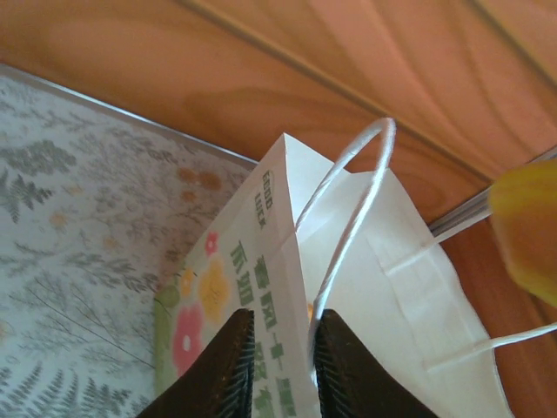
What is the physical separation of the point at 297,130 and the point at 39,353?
1.587 ft

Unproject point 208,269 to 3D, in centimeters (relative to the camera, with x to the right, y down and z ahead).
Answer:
(-5.6, 4.9, 26.9)

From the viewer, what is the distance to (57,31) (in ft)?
1.43

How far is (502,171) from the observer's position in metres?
0.76

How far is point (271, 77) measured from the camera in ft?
1.73

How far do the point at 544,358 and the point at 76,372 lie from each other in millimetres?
790

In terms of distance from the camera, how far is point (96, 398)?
29.9 cm

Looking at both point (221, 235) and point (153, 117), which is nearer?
point (221, 235)

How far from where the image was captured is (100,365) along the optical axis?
315 mm

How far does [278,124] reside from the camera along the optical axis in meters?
0.60

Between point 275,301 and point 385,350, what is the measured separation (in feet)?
0.36

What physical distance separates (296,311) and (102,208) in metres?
0.33

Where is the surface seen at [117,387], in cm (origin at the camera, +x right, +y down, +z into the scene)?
(-15.0, 16.7, 31.3)

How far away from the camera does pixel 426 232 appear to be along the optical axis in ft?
0.81

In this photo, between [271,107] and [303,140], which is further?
[303,140]

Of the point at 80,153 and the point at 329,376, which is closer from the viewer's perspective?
the point at 329,376

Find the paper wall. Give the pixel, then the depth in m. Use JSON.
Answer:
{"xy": [271, 262], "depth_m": 0.187}

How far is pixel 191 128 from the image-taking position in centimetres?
58.0
